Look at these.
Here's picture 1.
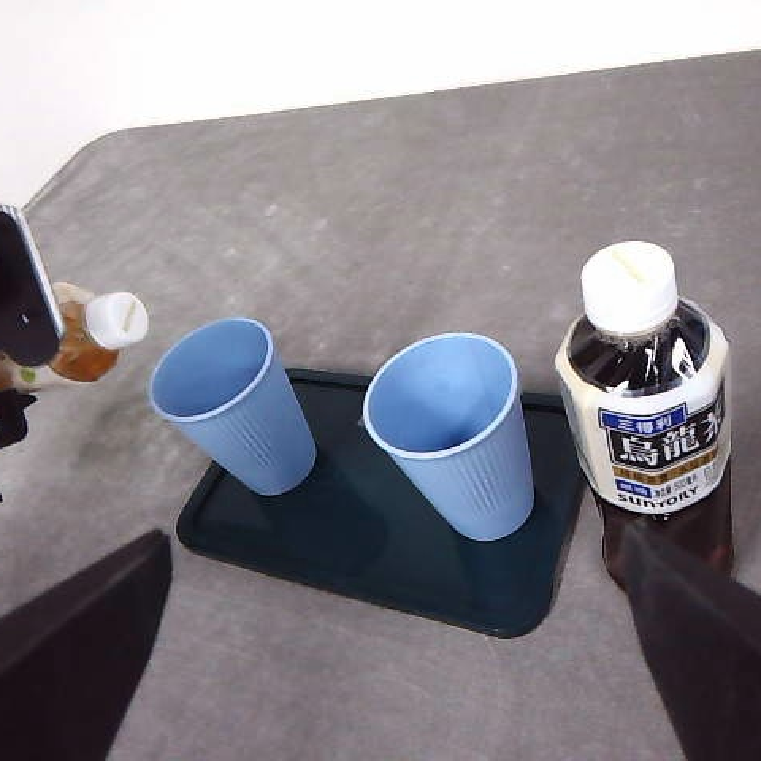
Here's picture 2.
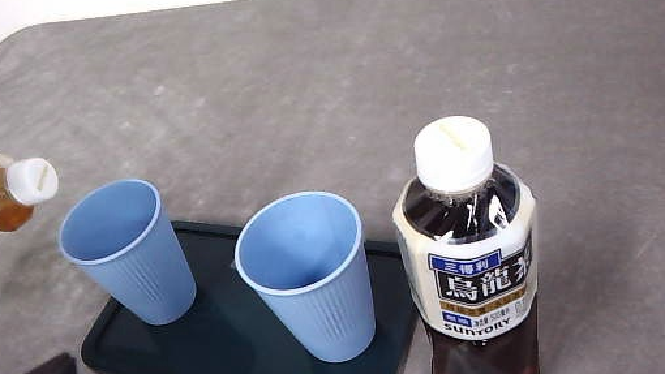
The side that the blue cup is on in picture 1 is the left.
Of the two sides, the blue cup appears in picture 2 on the left.
